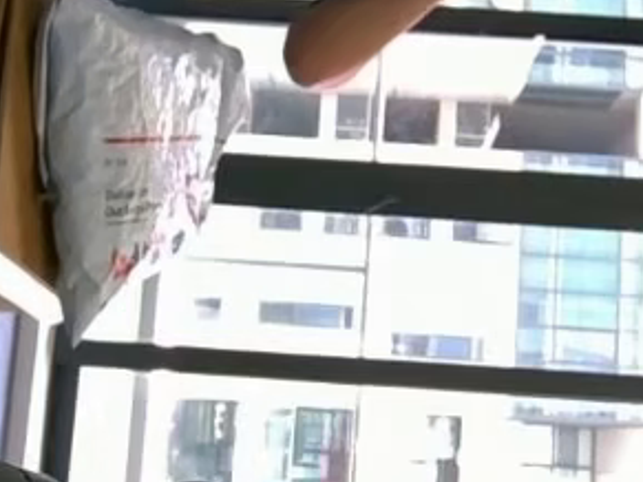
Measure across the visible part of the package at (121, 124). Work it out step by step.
True span ≈ 20.7 cm
Edge pixels: (57, 278), (165, 21)
Span in the image = √((165 - 57)² + (278 - 21)²) = 279 px
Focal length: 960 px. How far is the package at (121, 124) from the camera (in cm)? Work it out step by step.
Distance from the camera = focal length · true span / span in the image = 960 · 20.7 / 279 = 71.2 cm
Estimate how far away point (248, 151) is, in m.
3.538
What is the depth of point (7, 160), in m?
0.600
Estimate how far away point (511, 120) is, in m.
3.415
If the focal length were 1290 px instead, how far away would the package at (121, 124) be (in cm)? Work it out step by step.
Distance from the camera = focal length · true span / span in the image = 1290 · 20.7 / 279 = 95.7 cm
